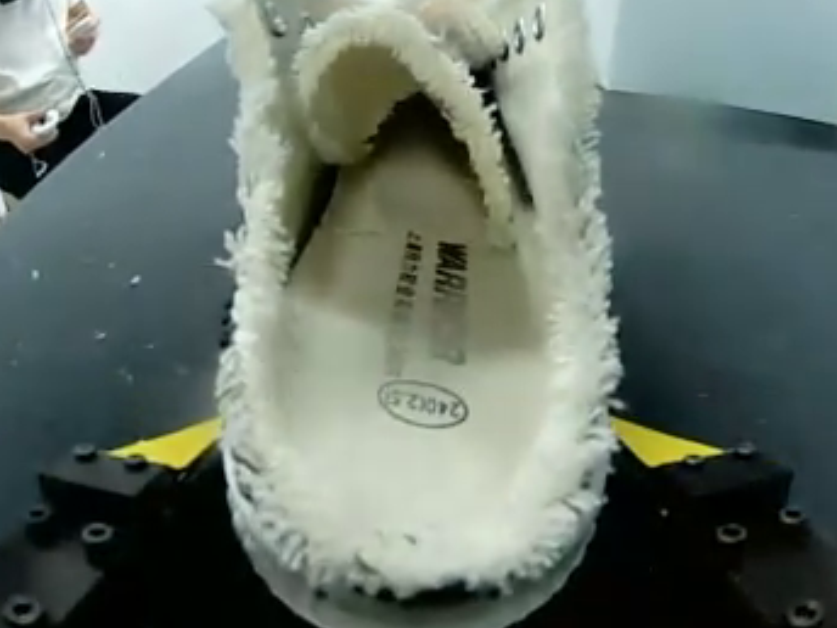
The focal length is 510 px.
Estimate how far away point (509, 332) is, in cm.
11.5
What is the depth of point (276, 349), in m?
0.084
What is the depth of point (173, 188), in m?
0.224
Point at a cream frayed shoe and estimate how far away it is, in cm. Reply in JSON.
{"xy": [417, 327], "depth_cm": 11.5}
